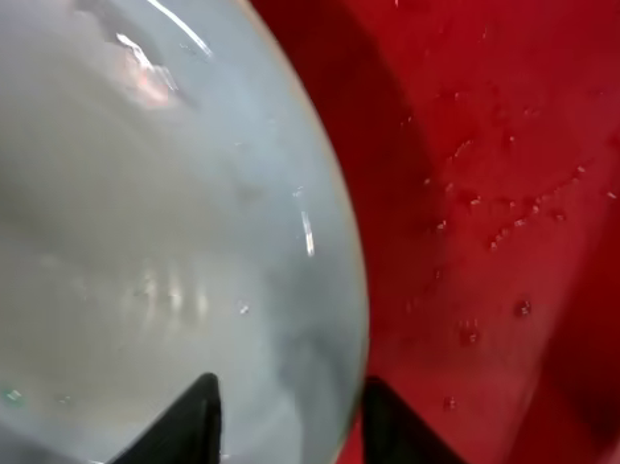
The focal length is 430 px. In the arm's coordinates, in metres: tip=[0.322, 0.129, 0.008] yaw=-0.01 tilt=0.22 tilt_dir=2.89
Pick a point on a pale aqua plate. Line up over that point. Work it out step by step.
Pale aqua plate: at (111, 238)
Spot straight below the gripper: (301, 356)
Gap right in the image ≈ -0.051 m
Gap up in the image ≈ 0.026 m
Image right, in the arm's axes = (cos(yaw), sin(yaw)) = (cos(-0.01), sin(-0.01)) = (1.000, -0.010)
Image up, in the arm's axes = (-sin(yaw), cos(yaw)) = (0.010, 1.000)
Move = gap right · image right + gap up · image up = -0.051 · (1.000, -0.010) + 0.026 · (0.010, 1.000) = (-0.051, 0.027) m
Goal = tip + move = (0.322, 0.129) + (-0.051, 0.027) = (0.271, 0.156) m
Length of the move = √((-0.051)² + 0.027²) = 0.058 m
Already lined up (within 0.02 m)? 0.058 ≥ 0.02, so no
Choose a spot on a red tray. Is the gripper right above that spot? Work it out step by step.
Red tray: at (506, 198)
Spot straight below the gripper: (301, 356)
Gap right in the image ≈ 0.041 m
Gap up in the image ≈ 0.043 m
Image right, in the arm's axes = (cos(yaw), sin(yaw)) = (cos(-0.01), sin(-0.01)) = (1.000, -0.010)
Image up, in the arm's axes = (-sin(yaw), cos(yaw)) = (0.010, 1.000)
Move = gap right · image right + gap up · image up = 0.041 · (1.000, -0.010) + 0.043 · (0.010, 1.000) = (0.041, 0.043) m
Goal = tip + move = (0.322, 0.129) + (0.041, 0.043) = (0.363, 0.172) m
Length of the move = √(0.041² + 0.043²) = 0.059 m
Lined up (within 0.02 m)? 0.059 ≥ 0.02, so no
